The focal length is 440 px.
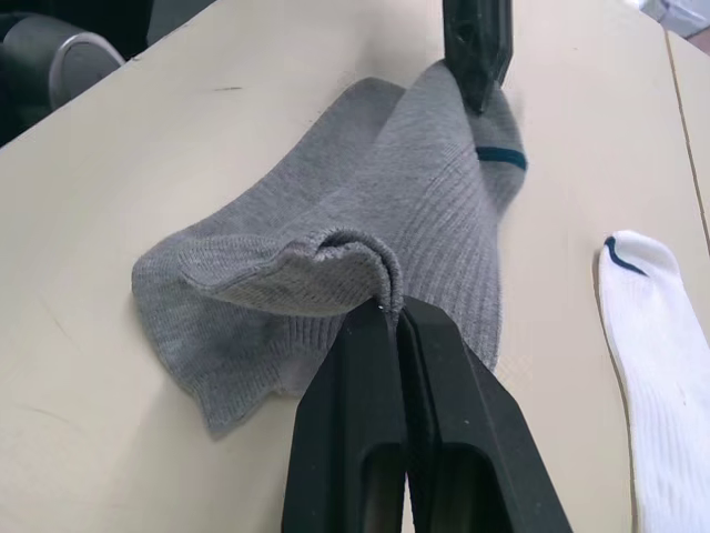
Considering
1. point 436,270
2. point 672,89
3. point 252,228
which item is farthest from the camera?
point 672,89

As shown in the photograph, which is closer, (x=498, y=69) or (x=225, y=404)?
(x=225, y=404)

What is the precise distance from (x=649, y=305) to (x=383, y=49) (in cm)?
23.3

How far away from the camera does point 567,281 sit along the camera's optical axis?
0.240 metres

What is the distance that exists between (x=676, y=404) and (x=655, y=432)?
0.091 feet

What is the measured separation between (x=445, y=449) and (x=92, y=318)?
128mm

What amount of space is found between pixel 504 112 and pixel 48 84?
300mm

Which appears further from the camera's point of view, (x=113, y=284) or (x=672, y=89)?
(x=672, y=89)

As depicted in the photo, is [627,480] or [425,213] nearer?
[425,213]

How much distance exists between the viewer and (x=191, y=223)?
6.62 inches

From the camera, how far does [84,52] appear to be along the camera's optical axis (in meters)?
0.311

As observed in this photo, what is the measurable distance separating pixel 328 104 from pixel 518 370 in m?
0.167

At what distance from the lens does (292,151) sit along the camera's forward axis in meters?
0.203

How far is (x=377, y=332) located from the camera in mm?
74

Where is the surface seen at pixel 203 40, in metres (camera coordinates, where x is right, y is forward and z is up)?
(-0.080, 0.224, 0.117)

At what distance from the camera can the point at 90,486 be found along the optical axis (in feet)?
0.395

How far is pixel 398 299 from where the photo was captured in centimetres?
8.4

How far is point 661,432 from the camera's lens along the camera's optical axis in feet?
0.692

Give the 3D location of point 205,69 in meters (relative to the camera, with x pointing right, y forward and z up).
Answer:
(-0.075, 0.214, 0.098)

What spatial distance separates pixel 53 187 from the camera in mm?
156

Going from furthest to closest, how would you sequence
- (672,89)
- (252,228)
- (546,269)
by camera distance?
1. (672,89)
2. (546,269)
3. (252,228)

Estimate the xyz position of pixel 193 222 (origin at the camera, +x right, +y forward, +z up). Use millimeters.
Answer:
(-64, 169, 16)

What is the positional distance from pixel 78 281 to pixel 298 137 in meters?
0.119
